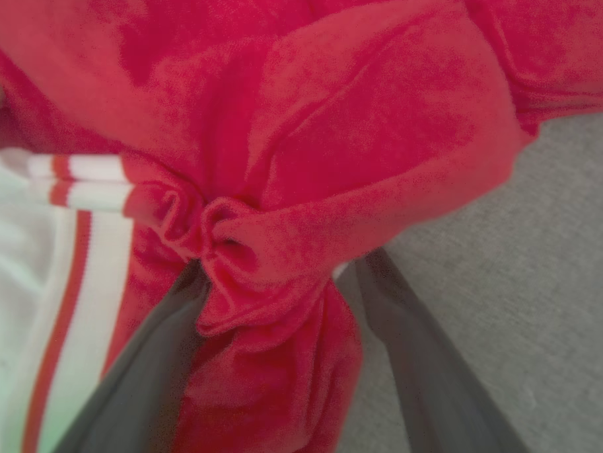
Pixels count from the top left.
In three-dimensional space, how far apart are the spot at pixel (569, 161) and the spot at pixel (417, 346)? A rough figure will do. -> ~8 centimeters.
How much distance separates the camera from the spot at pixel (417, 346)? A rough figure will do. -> ~7 centimeters.
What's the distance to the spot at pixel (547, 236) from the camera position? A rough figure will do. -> ~10 centimeters.
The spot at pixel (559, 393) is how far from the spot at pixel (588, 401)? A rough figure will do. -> ~1 centimeter.
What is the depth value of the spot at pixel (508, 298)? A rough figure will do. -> ~10 centimeters.
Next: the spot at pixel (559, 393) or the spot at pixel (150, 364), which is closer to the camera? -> The spot at pixel (150, 364).
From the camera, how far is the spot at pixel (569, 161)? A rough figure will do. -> ~10 centimeters.
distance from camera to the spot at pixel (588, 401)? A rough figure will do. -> ~9 centimeters.
